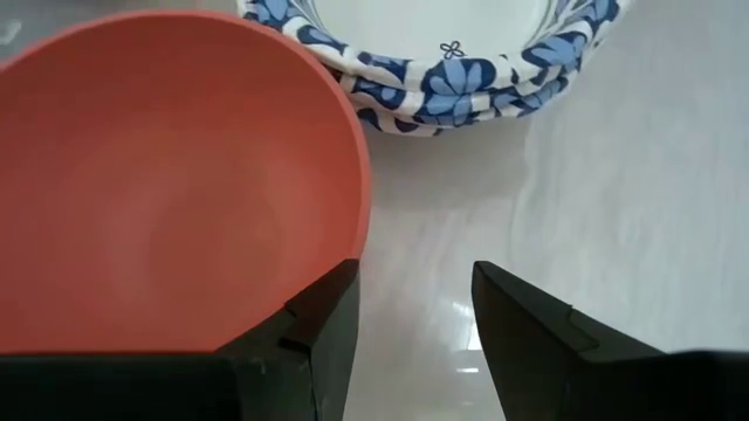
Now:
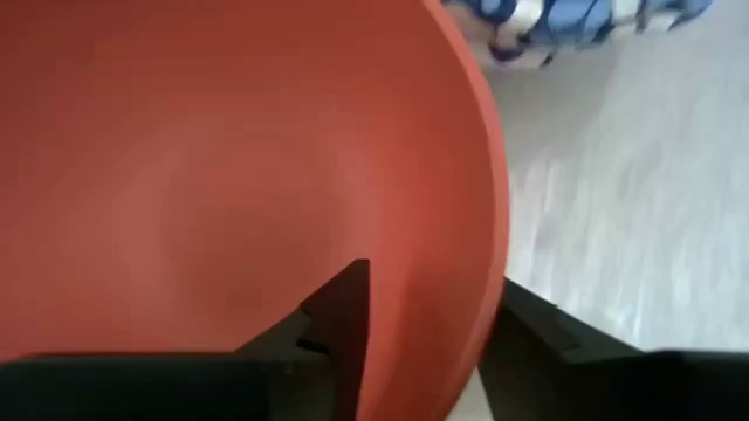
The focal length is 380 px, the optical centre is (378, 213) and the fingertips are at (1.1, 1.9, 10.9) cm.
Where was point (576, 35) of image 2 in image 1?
[452, 118]
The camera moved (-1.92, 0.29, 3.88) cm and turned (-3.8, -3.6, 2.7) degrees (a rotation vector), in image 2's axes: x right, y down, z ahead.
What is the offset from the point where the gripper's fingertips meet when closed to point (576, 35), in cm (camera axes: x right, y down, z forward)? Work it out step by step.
Same point in image 1: (452, 118)
Lens distortion: small
Without the rotation = (452, 118) rotated by (3.8, 3.6, -2.7) degrees = (473, 85)
Parallax in x = 473 - 576 = -103 px
Pixels from centre = 473 - 378 = 95 px
Depth = (focal length * move right - pixels from centre * move ahead) / parallax = (380 * (-1.92) - 95 * 3.88) / (-103) = (-729.6 - 368.6) / (-103) = -1098.2 / (-103) = 10.7 cm
Right of the camera = (x - centre x) * depth / focal length = (576 - 378) * 10.7 / 380 = 5.6 cm
Down from the camera = (y - centre y) * depth / focal length = (35 - 213) * 10.7 / 380 = -5.0 cm
From the fingertips = (right, down, depth) - fingertips = (5.6, -5.0, 10.7) - (1.1, 1.9, 10.9) = (4.5, -6.9, -0.2) cm
Would closing now pinch that exact spot? no
